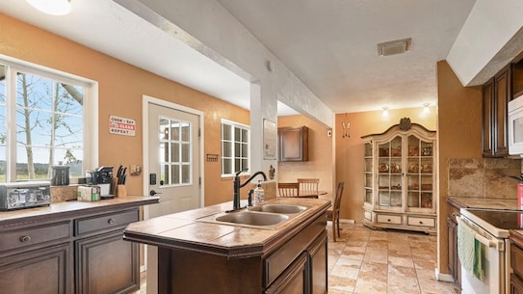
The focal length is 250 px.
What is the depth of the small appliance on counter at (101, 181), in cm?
239.3
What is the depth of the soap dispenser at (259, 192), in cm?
208.4
